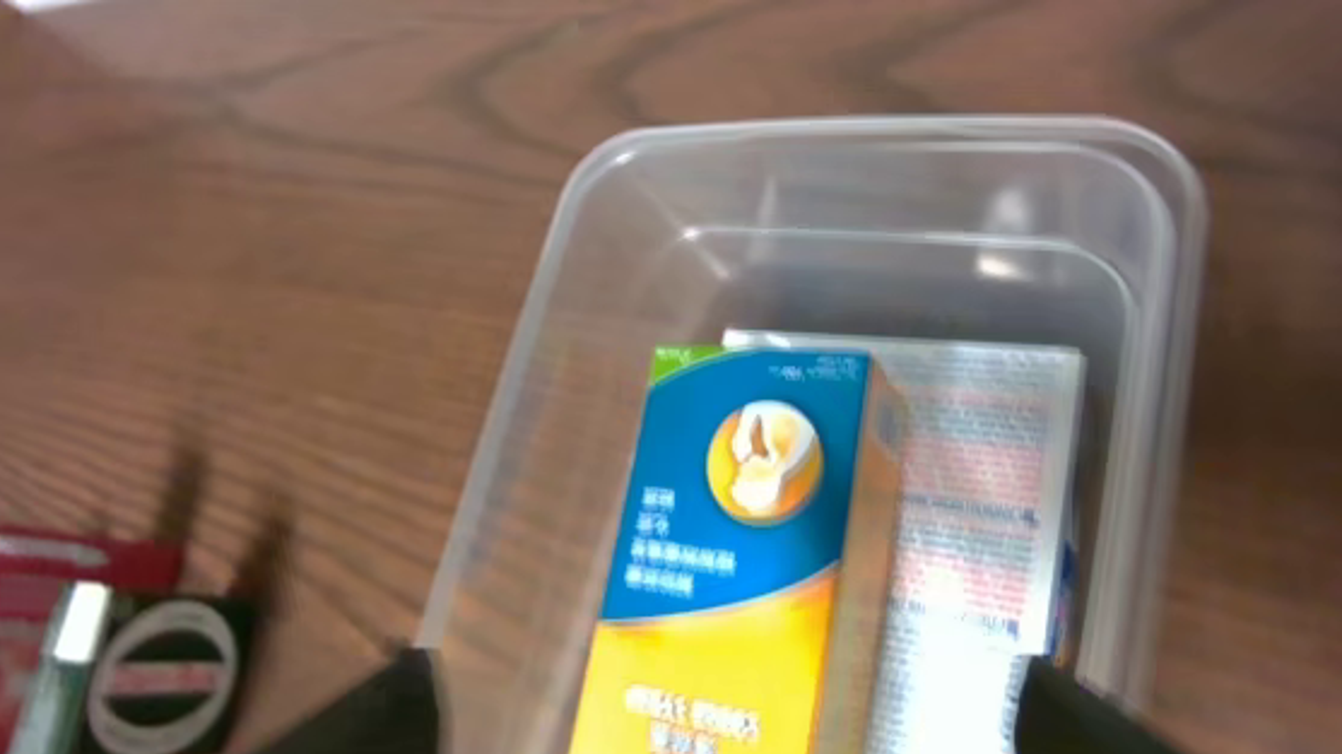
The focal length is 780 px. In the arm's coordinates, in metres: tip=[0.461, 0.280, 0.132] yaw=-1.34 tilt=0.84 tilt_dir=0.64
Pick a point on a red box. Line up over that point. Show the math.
Red box: pixel (22, 564)
Going straight down, the gripper lands at: (906, 706)
Error right in the picture ≈ -0.324 m
Error up in the picture ≈ 0.047 m
Picture right, in the arm's axes = (cos(yaw), sin(yaw)) = (cos(-1.34), sin(-1.34)) = (0.229, -0.973)
Picture up, in the arm's axes = (-sin(yaw), cos(yaw)) = (0.973, 0.229)
Move = error right · picture right + error up · picture up = -0.324 · (0.229, -0.973) + 0.047 · (0.973, 0.229) = (-0.028, 0.326) m
New position = tip + move = (0.461, 0.280) + (-0.028, 0.326) = (0.433, 0.606) m
Distance to move = √((-0.028)² + 0.326²) = 0.327 m
Lined up already (within 0.02 m)? 0.327 ≥ 0.02, so no
